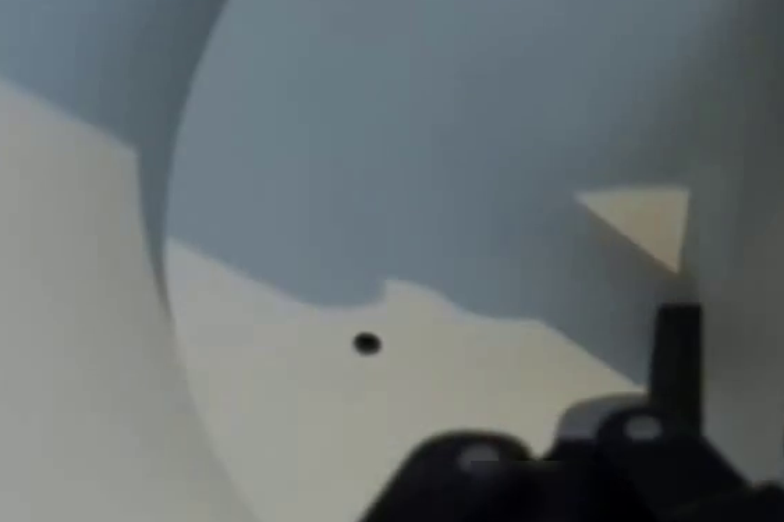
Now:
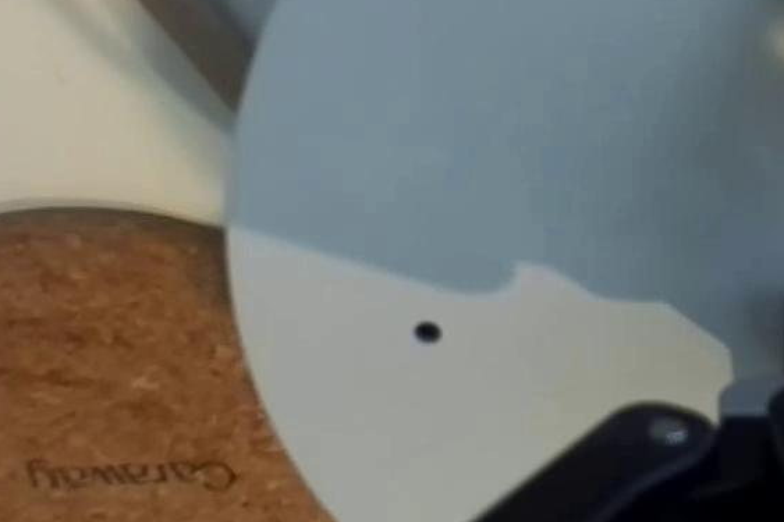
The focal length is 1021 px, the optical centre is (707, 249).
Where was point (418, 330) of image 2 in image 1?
moved
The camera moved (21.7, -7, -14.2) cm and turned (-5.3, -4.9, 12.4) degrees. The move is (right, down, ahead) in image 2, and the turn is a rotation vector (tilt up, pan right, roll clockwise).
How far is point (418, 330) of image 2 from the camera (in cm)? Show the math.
In image 1: it moved, so can't triangulate
Estimated depth ≈ 16.9 cm
